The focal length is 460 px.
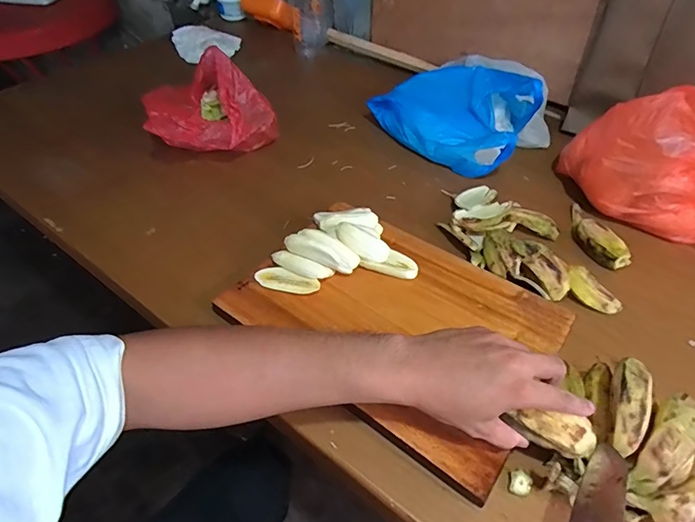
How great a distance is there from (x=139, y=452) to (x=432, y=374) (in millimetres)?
1138

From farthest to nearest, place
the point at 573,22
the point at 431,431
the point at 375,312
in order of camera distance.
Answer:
the point at 573,22 → the point at 375,312 → the point at 431,431

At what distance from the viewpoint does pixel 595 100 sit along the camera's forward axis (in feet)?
2.713

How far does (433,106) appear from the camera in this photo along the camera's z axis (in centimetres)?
80.9

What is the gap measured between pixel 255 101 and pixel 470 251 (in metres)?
0.451

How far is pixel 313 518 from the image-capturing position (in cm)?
108.5

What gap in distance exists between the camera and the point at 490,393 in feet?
1.196

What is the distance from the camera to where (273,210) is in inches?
33.90

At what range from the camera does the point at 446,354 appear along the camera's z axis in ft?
1.258

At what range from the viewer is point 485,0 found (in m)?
0.868

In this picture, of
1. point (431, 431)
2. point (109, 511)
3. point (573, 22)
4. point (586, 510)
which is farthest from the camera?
point (109, 511)

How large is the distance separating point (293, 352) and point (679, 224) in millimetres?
594

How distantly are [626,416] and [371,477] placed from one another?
23.3cm

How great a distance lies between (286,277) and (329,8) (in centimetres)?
86.5

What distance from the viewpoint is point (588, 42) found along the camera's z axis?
0.795 m

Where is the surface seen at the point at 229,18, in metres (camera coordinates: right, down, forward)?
(-0.338, -0.697, 1.313)

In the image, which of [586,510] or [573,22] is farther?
[573,22]

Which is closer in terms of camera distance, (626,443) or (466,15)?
(626,443)

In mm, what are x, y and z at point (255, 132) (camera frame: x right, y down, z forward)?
(-156, -218, 774)

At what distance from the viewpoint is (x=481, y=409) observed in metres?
0.369

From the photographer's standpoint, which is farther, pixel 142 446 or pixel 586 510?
pixel 142 446

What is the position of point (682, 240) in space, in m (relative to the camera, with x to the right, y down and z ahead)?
(0.485, -0.030, 0.661)

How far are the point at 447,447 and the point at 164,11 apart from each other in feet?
6.431
